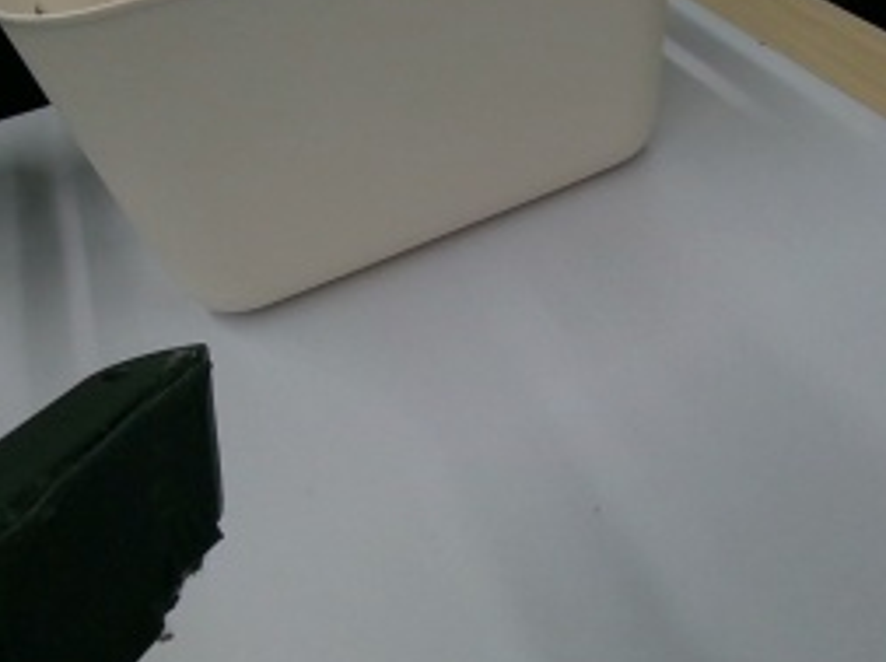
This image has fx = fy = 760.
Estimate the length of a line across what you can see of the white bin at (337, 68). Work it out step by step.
Actual size ≈ 24.1 cm
Edge pixels: (54, 103), (653, 103)
Apparent size = 653 - 54 = 599 px
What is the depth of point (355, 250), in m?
0.330
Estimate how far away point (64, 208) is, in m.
0.407
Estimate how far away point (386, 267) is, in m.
0.353
